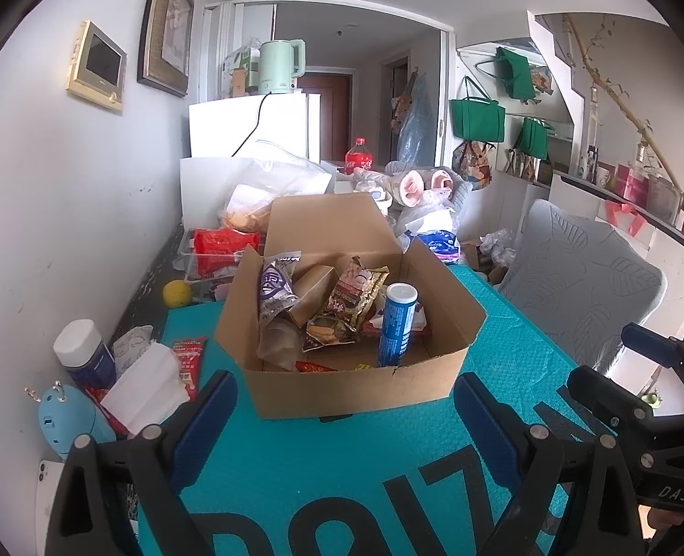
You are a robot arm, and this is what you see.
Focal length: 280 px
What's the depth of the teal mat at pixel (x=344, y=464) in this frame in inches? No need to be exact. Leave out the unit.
9

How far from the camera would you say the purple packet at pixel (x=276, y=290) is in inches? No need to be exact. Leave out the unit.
14

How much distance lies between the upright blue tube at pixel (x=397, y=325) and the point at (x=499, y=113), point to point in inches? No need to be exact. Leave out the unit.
85

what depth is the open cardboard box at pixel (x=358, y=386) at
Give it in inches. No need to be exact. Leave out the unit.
10

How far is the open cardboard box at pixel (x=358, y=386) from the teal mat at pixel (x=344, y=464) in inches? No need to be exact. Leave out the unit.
3

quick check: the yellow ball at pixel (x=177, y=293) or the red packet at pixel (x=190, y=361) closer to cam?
red packet

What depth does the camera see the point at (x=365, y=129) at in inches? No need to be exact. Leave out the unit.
126

